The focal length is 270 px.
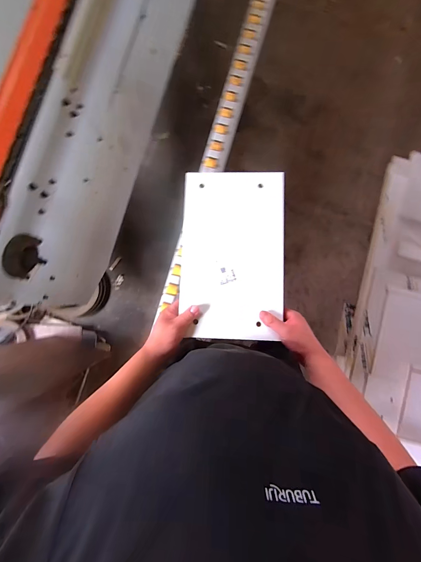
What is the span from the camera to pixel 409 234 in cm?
103.5

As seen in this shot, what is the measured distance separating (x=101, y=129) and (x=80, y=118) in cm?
17.0

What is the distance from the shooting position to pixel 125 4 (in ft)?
3.269

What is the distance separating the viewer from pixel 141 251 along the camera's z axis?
5.195ft

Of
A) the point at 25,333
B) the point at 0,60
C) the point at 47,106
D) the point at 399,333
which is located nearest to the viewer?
the point at 0,60

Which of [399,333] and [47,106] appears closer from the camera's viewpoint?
[47,106]

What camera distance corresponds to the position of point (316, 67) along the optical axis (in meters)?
1.897

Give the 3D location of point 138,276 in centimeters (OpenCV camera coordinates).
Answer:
(-42.0, -3.1, 160.6)

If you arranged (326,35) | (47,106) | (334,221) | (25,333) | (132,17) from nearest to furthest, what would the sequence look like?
(47,106)
(132,17)
(25,333)
(334,221)
(326,35)

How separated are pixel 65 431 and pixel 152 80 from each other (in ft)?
5.192

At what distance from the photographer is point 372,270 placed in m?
0.974

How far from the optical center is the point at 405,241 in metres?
1.040

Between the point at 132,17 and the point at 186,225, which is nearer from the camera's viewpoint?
the point at 186,225

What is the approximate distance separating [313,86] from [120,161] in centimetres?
157.8

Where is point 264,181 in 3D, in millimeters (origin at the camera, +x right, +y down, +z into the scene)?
(121, -225, 604)

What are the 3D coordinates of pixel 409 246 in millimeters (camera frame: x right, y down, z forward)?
(761, -136, 1027)

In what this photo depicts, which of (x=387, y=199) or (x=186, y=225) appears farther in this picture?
(x=387, y=199)

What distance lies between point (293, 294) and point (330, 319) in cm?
28.0

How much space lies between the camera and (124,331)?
5.246 feet

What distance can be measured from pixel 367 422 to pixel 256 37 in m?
1.034

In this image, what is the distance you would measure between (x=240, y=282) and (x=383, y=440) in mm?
359

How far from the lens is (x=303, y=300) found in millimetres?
1585

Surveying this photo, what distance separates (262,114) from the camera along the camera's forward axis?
1.701m
